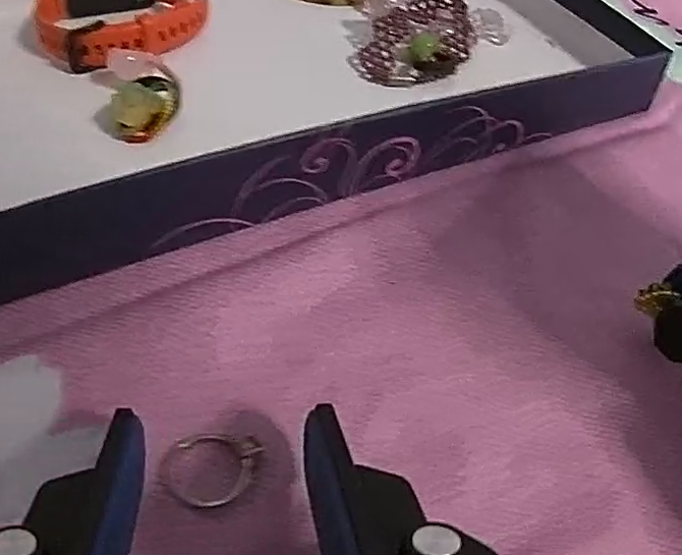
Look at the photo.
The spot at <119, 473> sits 0.09m from the camera.
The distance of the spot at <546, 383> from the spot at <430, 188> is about 0.07m.
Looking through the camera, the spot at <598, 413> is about 0.15m away.
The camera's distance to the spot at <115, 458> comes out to 0.10m.
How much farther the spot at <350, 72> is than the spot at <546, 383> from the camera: 0.08m.
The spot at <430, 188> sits 0.20m from the camera.
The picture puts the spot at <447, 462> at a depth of 0.14m.
